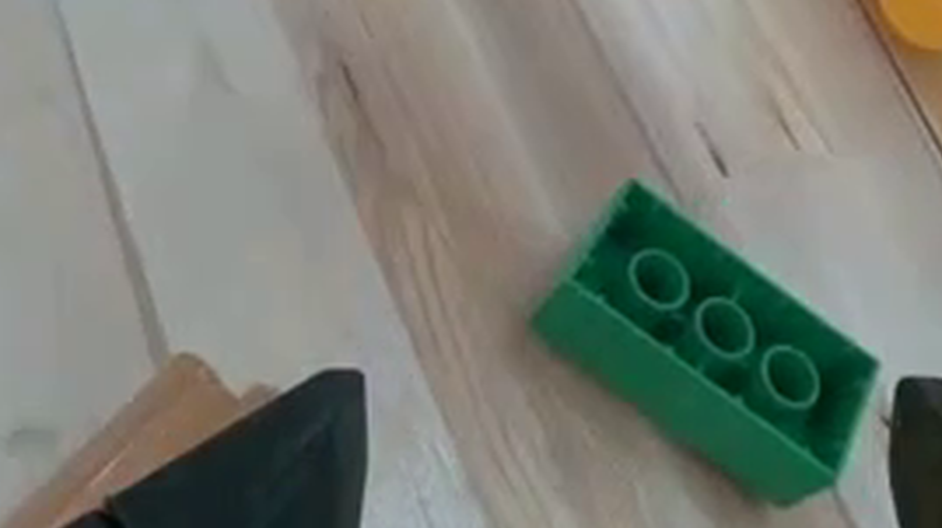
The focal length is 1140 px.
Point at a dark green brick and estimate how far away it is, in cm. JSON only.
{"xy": [709, 393], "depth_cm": 21.4}
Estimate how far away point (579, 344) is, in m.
0.222
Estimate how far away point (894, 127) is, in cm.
30.9
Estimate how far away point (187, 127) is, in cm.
22.3
